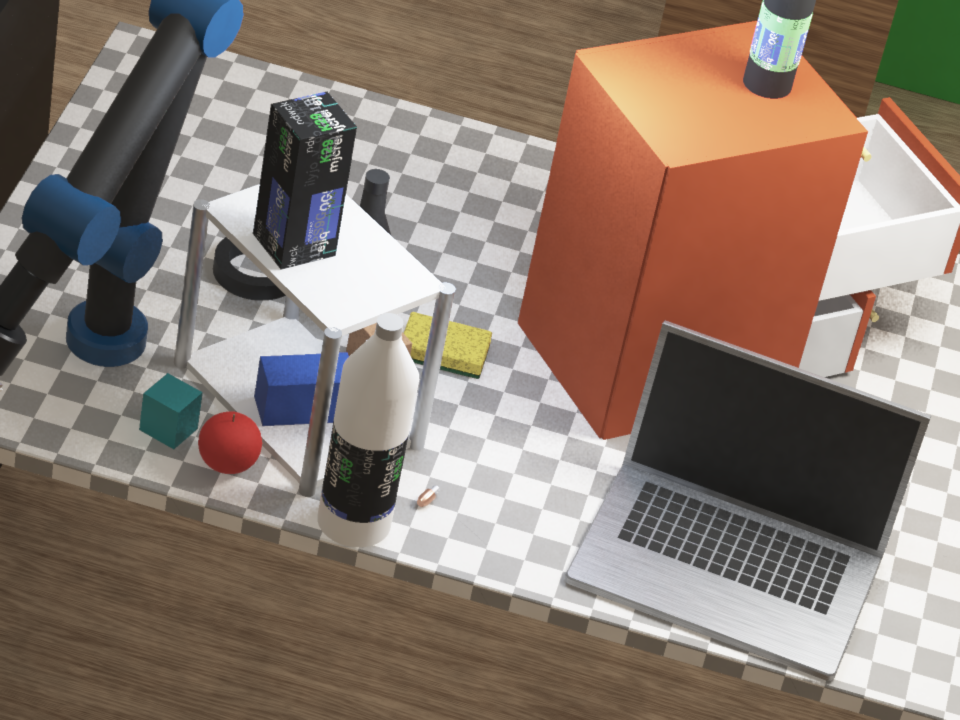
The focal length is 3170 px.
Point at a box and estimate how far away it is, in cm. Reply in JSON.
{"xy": [304, 179], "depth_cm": 359.7}
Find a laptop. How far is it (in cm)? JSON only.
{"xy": [751, 501], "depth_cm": 383.9}
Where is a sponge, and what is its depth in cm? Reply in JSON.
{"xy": [458, 347], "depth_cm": 396.9}
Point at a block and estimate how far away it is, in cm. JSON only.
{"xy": [291, 388], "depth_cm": 379.2}
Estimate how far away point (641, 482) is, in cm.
385.3
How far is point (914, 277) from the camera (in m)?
4.01
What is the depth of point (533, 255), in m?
3.99
